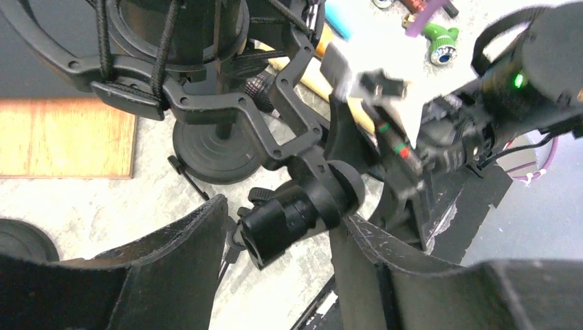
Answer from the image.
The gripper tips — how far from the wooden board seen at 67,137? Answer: 10.7 inches
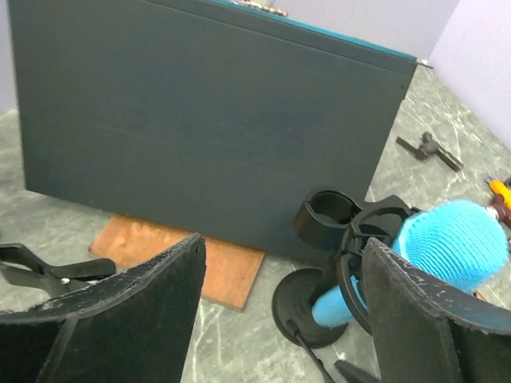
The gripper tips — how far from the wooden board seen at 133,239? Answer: 15.9 inches
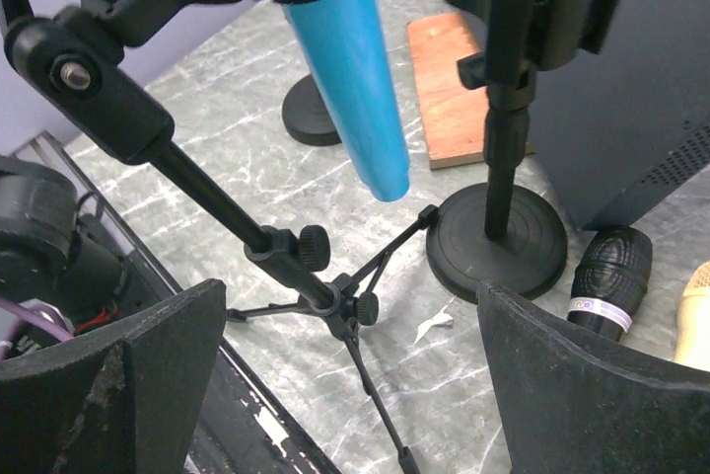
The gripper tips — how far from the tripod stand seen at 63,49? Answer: 4.1 inches
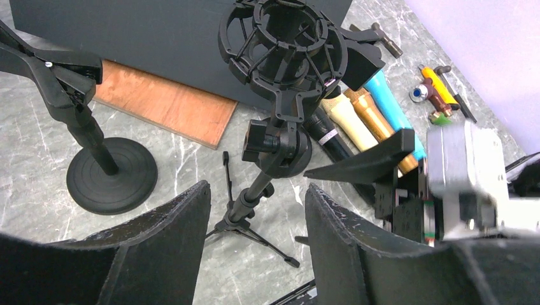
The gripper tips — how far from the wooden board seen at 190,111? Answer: 12.7 inches
